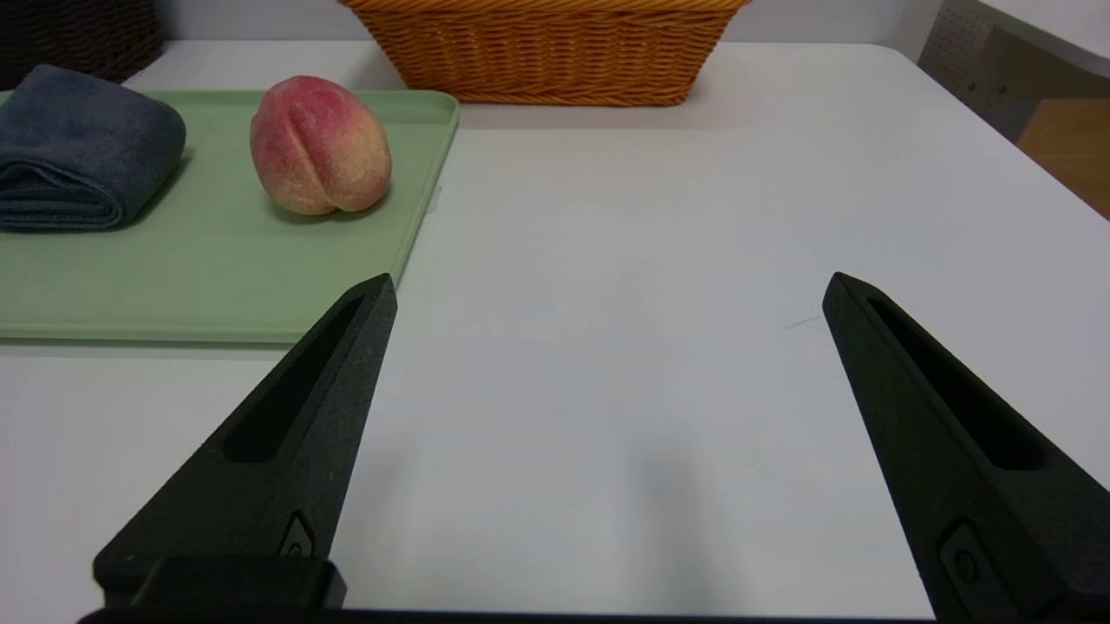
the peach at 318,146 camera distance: 28.7 cm.
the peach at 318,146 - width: 7.0 cm.
